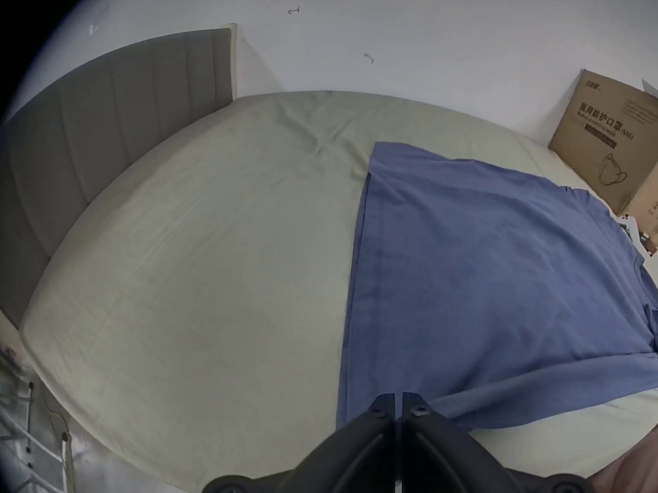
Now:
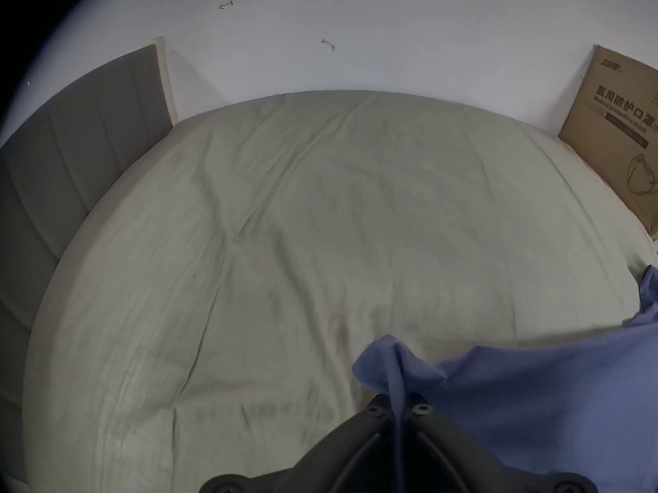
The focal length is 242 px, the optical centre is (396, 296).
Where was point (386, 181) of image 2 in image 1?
[408, 138]
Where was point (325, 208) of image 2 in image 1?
[373, 141]
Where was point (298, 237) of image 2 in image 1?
[359, 147]
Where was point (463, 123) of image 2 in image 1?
[464, 123]
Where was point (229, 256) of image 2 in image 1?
[318, 148]
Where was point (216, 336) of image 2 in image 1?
[312, 168]
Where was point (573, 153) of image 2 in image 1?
[556, 156]
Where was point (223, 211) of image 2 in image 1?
[310, 135]
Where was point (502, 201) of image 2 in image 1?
[478, 157]
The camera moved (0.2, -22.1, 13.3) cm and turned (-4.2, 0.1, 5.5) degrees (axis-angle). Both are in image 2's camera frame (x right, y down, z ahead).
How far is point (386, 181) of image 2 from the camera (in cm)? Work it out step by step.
In image 1: (408, 138)
Lens distortion: too large to triangulate
Depth by eye ≈ 27.6 cm
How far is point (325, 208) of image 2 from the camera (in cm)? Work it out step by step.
In image 1: (373, 141)
Lens distortion: too large to triangulate
Depth by eye ≈ 23.6 cm
